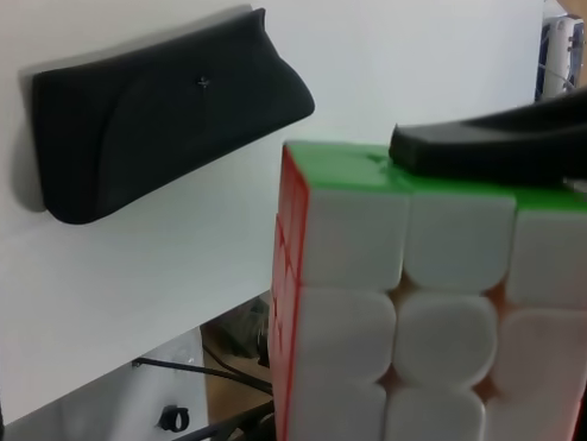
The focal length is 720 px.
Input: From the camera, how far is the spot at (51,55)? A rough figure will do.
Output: 0.34 m
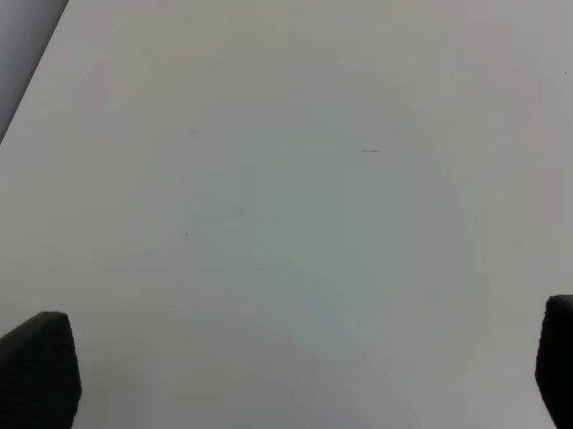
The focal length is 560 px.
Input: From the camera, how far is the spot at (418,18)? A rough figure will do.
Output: 0.54 m
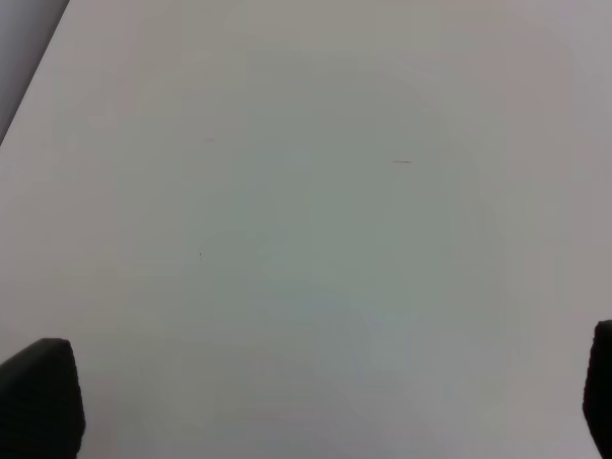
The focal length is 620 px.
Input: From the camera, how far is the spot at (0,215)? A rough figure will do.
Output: 0.43 m
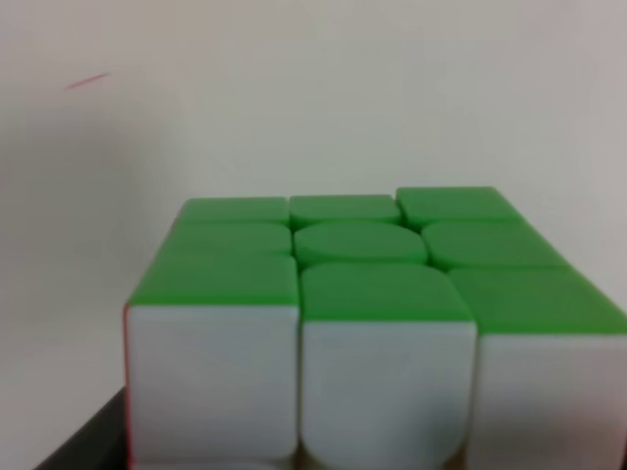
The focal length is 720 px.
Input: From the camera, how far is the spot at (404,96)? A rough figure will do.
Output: 0.22 m
